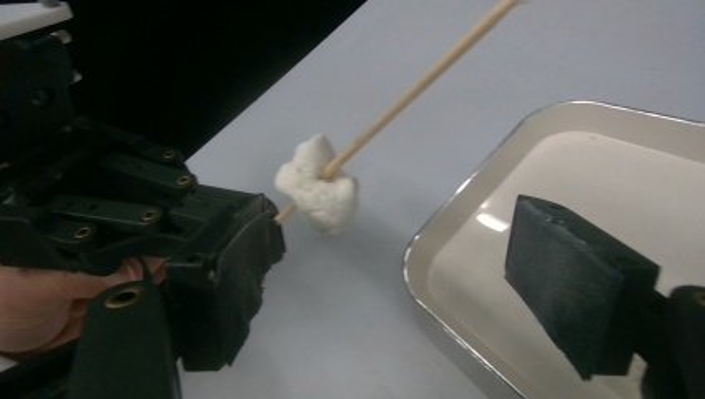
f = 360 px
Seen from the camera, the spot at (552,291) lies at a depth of 8.7 cm.
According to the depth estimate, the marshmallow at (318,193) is 11.8 cm from the camera.
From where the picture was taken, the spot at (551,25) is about 28.3 cm away.
